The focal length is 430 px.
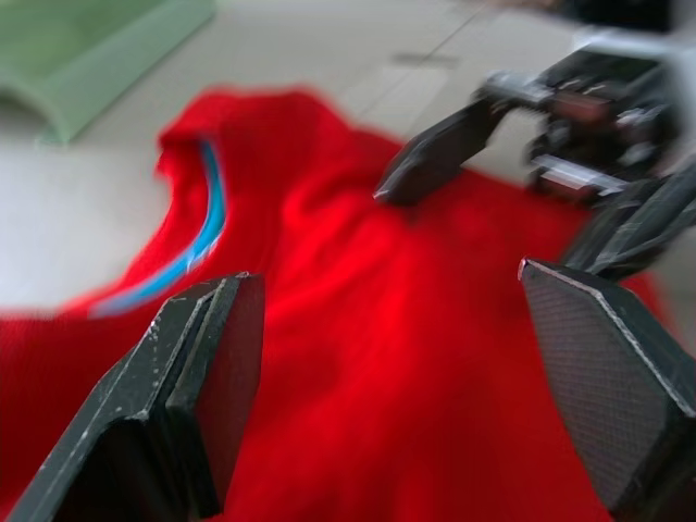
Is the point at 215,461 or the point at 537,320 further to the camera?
the point at 537,320

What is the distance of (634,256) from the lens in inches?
4.55

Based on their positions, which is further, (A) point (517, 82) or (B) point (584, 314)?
(A) point (517, 82)

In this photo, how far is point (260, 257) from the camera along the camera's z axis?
0.164 metres

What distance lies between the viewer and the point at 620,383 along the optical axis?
0.063 m

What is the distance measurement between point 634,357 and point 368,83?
0.913ft

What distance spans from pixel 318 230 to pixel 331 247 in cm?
1.1

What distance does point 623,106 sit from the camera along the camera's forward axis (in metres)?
0.138

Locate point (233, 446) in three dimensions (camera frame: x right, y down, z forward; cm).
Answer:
(-1.9, 3.1, 7.0)

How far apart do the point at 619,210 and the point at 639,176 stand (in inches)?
0.72

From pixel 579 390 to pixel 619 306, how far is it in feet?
0.055

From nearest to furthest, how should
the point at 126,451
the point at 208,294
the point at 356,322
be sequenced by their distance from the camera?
the point at 126,451 → the point at 208,294 → the point at 356,322

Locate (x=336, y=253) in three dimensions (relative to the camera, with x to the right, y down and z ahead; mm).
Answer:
(-5, -2, 166)

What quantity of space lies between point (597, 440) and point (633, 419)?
11 mm

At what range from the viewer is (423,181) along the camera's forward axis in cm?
17.7

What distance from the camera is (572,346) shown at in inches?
3.04

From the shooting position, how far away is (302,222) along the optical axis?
17.7 centimetres

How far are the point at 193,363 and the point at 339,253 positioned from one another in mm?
109

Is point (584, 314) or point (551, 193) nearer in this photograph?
point (584, 314)

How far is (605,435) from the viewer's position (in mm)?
67

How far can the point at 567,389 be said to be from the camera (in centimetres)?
8.0

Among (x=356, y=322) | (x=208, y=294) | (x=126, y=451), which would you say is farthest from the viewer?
(x=356, y=322)

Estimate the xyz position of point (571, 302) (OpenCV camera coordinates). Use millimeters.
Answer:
(42, 8, 79)
